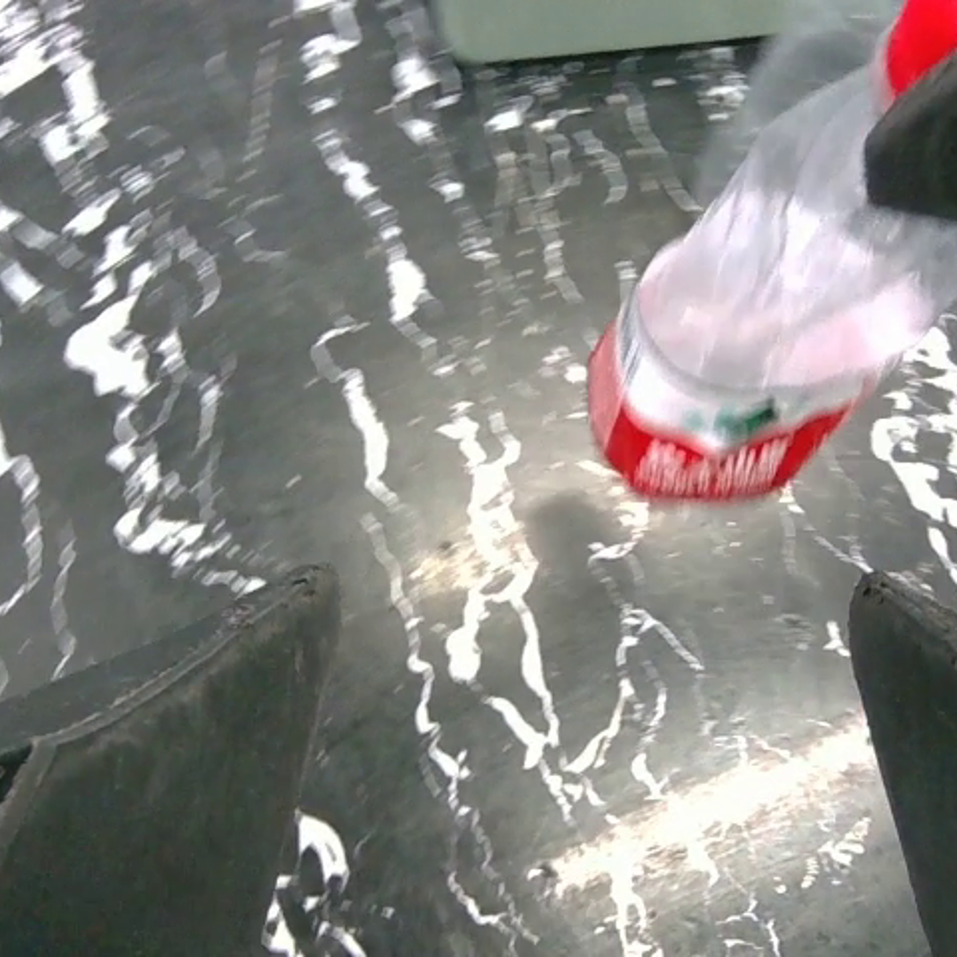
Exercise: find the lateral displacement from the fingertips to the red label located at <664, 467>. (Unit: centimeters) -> 1.8 cm right
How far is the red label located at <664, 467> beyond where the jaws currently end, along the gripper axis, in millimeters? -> approximately 64 mm
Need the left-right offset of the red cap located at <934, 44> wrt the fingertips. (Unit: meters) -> 0.050 m right
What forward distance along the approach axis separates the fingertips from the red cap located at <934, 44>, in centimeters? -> approximately 4.5 cm
